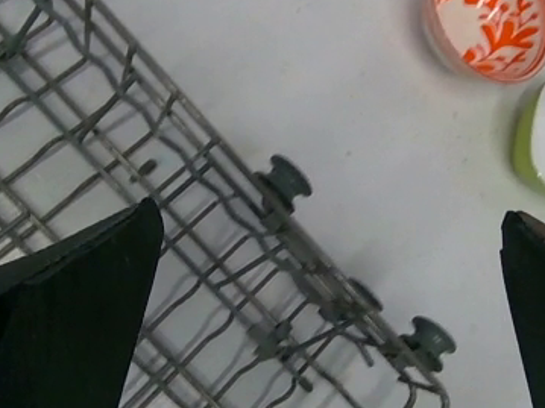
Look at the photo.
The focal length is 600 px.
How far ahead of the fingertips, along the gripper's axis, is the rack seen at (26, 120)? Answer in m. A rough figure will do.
Roughly 0.15 m ahead of the tips.
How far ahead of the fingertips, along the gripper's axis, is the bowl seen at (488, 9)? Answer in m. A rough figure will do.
Roughly 0.32 m ahead of the tips.
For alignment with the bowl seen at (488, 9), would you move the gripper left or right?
right
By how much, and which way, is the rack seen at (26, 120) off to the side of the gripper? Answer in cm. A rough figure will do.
Approximately 19 cm left.
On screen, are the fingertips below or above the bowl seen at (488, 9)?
In the picture, the fingertips are below the bowl seen at (488, 9).
